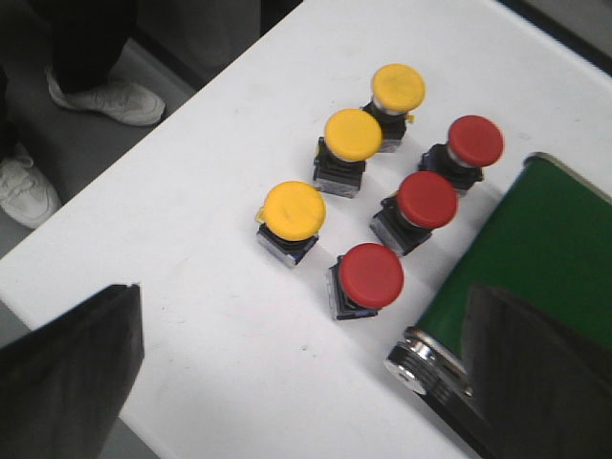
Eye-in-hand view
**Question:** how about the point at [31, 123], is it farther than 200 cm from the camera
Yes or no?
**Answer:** no

